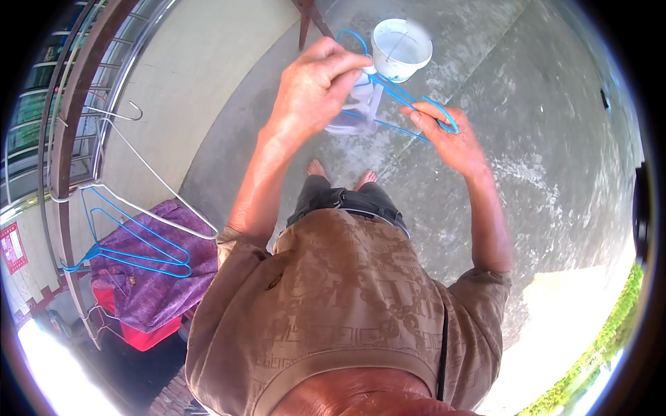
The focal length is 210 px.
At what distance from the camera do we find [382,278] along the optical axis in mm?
225

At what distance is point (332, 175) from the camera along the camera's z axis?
4.289ft

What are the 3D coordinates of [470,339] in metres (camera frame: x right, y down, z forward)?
(0.169, 0.145, 0.173)

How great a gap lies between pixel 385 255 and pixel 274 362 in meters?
0.197

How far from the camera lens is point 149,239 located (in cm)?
67.1

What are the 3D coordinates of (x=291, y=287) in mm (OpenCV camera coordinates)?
(-36, 77, 216)

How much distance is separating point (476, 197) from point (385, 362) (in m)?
0.252

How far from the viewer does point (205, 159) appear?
1.423m

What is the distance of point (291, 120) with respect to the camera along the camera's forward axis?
0.202m

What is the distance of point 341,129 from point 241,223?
1.067 feet

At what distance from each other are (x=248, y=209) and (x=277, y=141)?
11.1 cm

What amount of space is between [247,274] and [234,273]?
0.059 ft

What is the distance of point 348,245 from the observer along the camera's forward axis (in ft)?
0.880

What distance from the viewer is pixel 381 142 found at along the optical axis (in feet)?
3.997

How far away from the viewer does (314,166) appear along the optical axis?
1.297 meters

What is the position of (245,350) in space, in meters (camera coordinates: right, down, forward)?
(-0.075, 0.127, 0.161)

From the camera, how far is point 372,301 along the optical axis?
186mm
